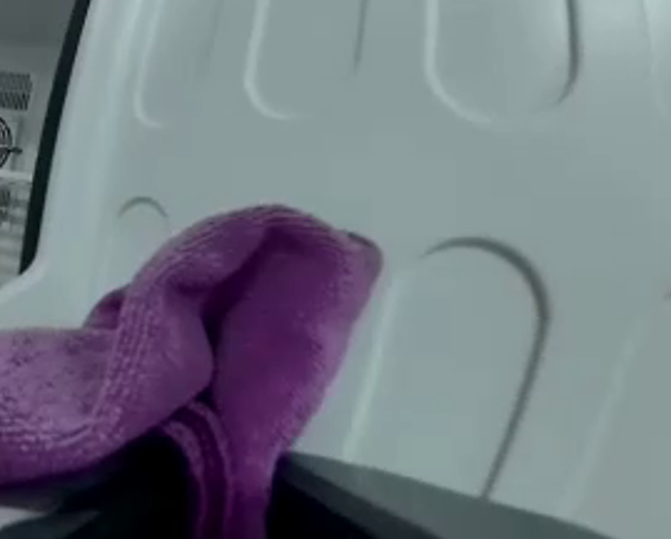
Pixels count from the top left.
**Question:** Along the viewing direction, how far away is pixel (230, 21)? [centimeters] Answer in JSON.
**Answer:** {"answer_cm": 13}

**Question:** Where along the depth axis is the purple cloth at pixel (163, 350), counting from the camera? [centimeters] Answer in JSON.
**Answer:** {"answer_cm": 8}

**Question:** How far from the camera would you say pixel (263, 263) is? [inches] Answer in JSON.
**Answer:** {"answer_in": 4}

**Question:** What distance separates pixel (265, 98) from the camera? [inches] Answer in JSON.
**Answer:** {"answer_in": 5}

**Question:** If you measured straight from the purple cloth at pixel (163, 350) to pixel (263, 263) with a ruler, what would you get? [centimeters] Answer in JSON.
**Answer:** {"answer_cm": 4}

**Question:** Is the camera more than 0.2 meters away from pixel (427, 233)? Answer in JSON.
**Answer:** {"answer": false}

